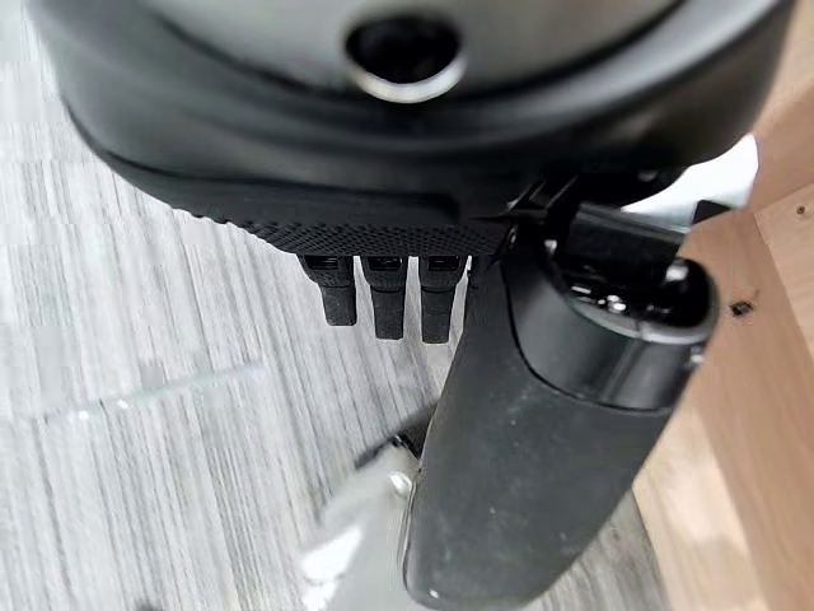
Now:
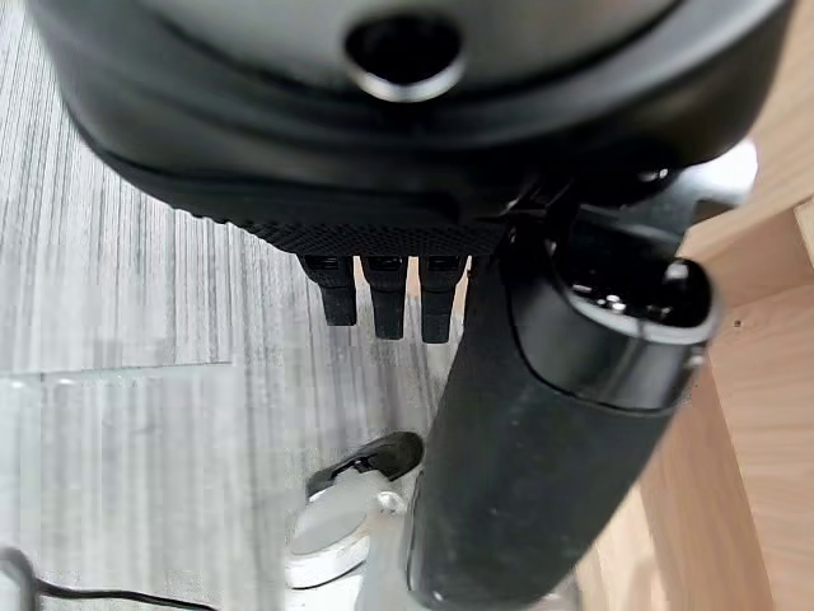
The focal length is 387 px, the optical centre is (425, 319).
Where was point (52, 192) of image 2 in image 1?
[67, 229]
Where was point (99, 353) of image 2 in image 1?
[145, 373]
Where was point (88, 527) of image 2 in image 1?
[169, 529]
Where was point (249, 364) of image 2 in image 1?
[280, 359]
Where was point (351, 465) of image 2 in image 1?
[391, 441]
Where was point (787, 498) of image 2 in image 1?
out of view
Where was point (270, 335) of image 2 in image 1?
[292, 326]
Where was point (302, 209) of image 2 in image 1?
on the gripper
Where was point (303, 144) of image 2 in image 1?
on the gripper
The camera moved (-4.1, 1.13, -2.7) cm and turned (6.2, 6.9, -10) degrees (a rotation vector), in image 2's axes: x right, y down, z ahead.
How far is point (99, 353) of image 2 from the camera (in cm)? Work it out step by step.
In image 1: (145, 373)
Lens distortion: small
Without the rotation = (145, 373) rotated by (-6.2, -6.9, 10) degrees = (52, 364)
Shift in x = 52 − 99 = -47 px
Pixels from centre = 52 − 425 = -373 px
Depth = (focal length × move right − pixels from centre × move ahead) ÷ shift = (387 × (-4.1) − (-373) × (-2.7)) ÷ (-47) = (-1586.7 − 1007.1) ÷ (-47) = -2593.8 ÷ (-47) = 55.2 cm
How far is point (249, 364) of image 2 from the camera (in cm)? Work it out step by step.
In image 1: (280, 359)
Lens distortion: small
Without the rotation = (280, 359) rotated by (-6.2, -6.9, 10) degrees = (213, 373)
Shift in x = 213 − 249 = -36 px
Pixels from centre = 213 − 425 = -212 px
Depth = (focal length × move right − pixels from centre × move ahead) ÷ shift = (387 × (-4.1) − (-212) × (-2.7)) ÷ (-36) = (-1586.7 − 572.4) ÷ (-36) = -2159.1 ÷ (-36) = 60.0 cm
